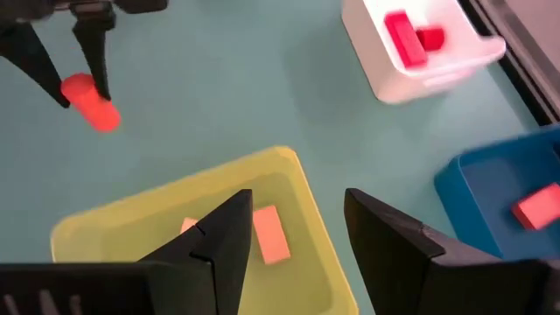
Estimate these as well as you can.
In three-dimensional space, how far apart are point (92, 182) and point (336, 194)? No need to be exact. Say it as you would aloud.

Thirty-one centimetres

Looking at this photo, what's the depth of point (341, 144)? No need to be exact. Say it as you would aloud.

Thirty-eight centimetres

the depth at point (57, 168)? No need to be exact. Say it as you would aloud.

Thirty-six centimetres

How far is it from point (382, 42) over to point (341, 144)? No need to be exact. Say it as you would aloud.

Thirteen centimetres

